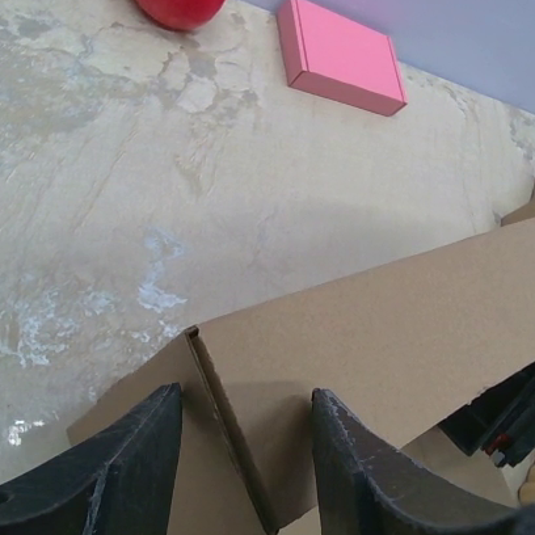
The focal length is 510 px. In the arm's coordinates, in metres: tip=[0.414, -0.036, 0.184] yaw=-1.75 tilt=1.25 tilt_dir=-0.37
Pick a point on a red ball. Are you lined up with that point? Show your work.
Red ball: pixel (176, 19)
Going straight down, the gripper lands at: (245, 396)
Gap right in the image ≈ 0.012 m (measured parallel to the ground, though from here the point appears left of the landing spot)
Gap up in the image ≈ 0.309 m
Image right, in the arm's axes = (cos(yaw), sin(yaw)) = (cos(-1.75), sin(-1.75)) = (-0.178, -0.984)
Image up, in the arm's axes = (-sin(yaw), cos(yaw)) = (0.984, -0.178)
Move = gap right * image right + gap up * image up = 0.012 * (-0.178, -0.984) + 0.309 * (0.984, -0.178) = (0.302, -0.067) m
Target = tip + move = (0.414, -0.036) + (0.302, -0.067) = (0.716, -0.103) m
Distance to move = sqrt(0.302^2 + (-0.067)^2) = 0.309 m
Lined up (within 0.02 m)? 0.309 >= 0.02, so no
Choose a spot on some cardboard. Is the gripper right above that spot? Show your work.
Cardboard: pixel (409, 337)
Going straight down, the gripper lands at: (245, 396)
Gap right in the image ≈ 0.061 m
Gap up in the image ≈ 0.026 m
Image right, in the arm's axes = (cos(yaw), sin(yaw)) = (cos(-1.75), sin(-1.75)) = (-0.178, -0.984)
Image up, in the arm's axes = (-sin(yaw), cos(yaw)) = (0.984, -0.178)
Move = gap right * image right + gap up * image up = 0.061 * (-0.178, -0.984) + 0.026 * (0.984, -0.178) = (0.015, -0.065) m
Target = tip + move = (0.414, -0.036) + (0.015, -0.065) = (0.429, -0.101) m
Distance to move = sqrt(0.015^2 + (-0.065)^2) = 0.067 m
Lined up (within 0.02 m)? 0.067 >= 0.02, so no
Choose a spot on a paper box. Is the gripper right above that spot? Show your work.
Paper box: pixel (338, 59)
Going straight down, the gripper lands at: (245, 396)
Gap right in the image ≈ 0.166 m
Gap up in the image ≈ 0.351 m
Image right, in the arm's axes = (cos(yaw), sin(yaw)) = (cos(-1.75), sin(-1.75)) = (-0.178, -0.984)
Image up, in the arm's axes = (-sin(yaw), cos(yaw)) = (0.984, -0.178)
Move = gap right * image right + gap up * image up = 0.166 * (-0.178, -0.984) + 0.351 * (0.984, -0.178) = (0.316, -0.226) m
Target = tip + move = (0.414, -0.036) + (0.316, -0.226) = (0.730, -0.262) m
Distance to move = sqrt(0.316^2 + (-0.226)^2) = 0.388 m
Lined up (within 0.02 m)? 0.388 >= 0.02, so no
